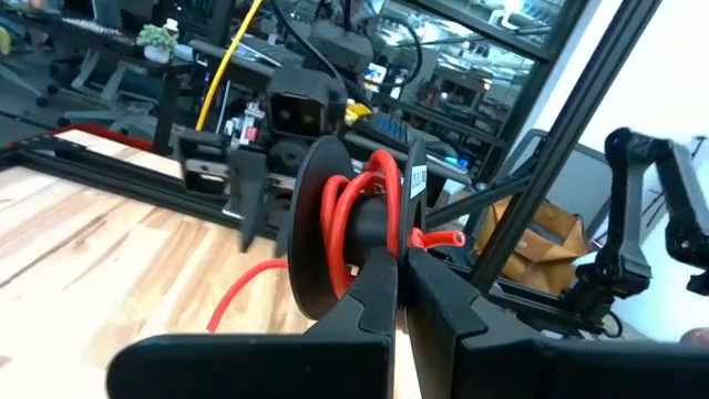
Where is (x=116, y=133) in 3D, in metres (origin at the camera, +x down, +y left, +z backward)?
(-0.461, 1.595, -2.351)

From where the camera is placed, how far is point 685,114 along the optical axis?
2065mm

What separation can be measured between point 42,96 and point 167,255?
10.539 ft

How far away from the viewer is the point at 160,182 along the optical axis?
57.5 centimetres

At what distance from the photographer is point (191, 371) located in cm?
3.5

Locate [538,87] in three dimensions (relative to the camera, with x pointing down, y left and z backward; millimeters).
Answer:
(-1097, -1709, -3360)

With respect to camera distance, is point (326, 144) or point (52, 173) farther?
point (52, 173)

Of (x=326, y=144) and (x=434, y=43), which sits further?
(x=434, y=43)

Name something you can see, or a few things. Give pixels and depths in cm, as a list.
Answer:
- black spool [307,231]: 11.7 cm

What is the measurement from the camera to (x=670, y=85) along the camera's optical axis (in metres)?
2.09

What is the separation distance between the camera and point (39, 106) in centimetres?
262.3

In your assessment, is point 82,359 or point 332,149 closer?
point 332,149

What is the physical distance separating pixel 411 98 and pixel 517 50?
1.10 m

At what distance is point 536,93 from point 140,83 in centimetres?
335.7

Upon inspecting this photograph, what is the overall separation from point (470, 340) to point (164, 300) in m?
0.40

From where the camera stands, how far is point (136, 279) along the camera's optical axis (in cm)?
39.4

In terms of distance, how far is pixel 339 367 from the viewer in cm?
3.4

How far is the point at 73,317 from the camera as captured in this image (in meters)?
0.33
